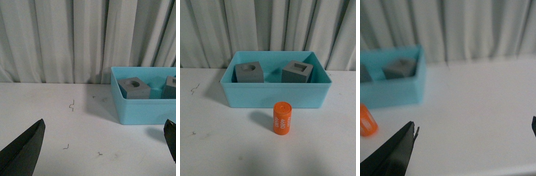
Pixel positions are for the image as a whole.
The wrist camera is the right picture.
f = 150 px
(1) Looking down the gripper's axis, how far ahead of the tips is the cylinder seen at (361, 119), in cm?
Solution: 18.1
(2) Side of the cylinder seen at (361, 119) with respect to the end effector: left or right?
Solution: left
